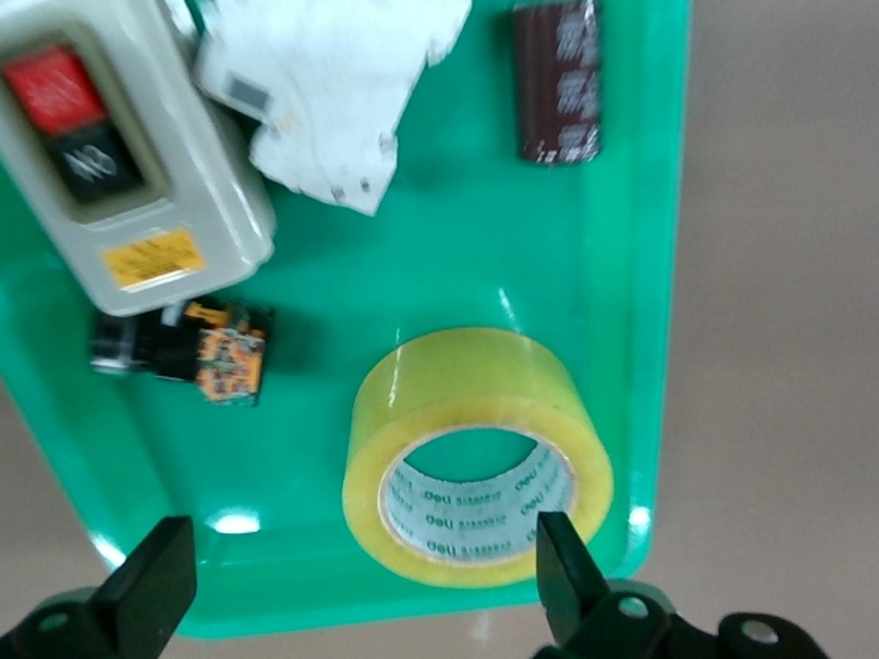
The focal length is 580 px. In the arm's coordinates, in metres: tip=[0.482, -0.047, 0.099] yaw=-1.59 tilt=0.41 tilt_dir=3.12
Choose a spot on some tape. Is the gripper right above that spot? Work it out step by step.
Tape: pixel (445, 532)
Going straight down, the gripper lands at: (379, 334)
Error right in the picture ≈ 0.029 m
Error up in the picture ≈ -0.087 m
Picture right, in the arm's axes = (cos(yaw), sin(yaw)) = (cos(-1.59), sin(-1.59)) = (-0.019, -1.000)
Picture up, in the arm's axes = (-sin(yaw), cos(yaw)) = (1.000, -0.019)
Move = error right * picture right + error up * picture up = 0.029 * (-0.019, -1.000) + (-0.087) * (1.000, -0.019) = (-0.088, -0.027) m
Target = tip + move = (0.482, -0.047) + (-0.088, -0.027) = (0.394, -0.074) m
Distance to move = sqrt((-0.088)^2 + (-0.027)^2) = 0.092 m
Lined up (within 0.02 m)? 0.092 >= 0.02, so no
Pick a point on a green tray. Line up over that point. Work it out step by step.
Green tray: pixel (481, 238)
Going straight down, the gripper lands at: (379, 334)
Error right in the picture ≈ 0.043 m
Error up in the picture ≈ 0.044 m
Picture right, in the arm's axes = (cos(yaw), sin(yaw)) = (cos(-1.59), sin(-1.59)) = (-0.019, -1.000)
Picture up, in the arm's axes = (-sin(yaw), cos(yaw)) = (1.000, -0.019)
Move = error right * picture right + error up * picture up = 0.043 * (-0.019, -1.000) + 0.044 * (1.000, -0.019) = (0.043, -0.044) m
Target = tip + move = (0.482, -0.047) + (0.043, -0.044) = (0.525, -0.091) m
Distance to move = sqrt(0.043^2 + (-0.044)^2) = 0.062 m
Lined up to begin with (within 0.02 m)? 0.062 >= 0.02, so no
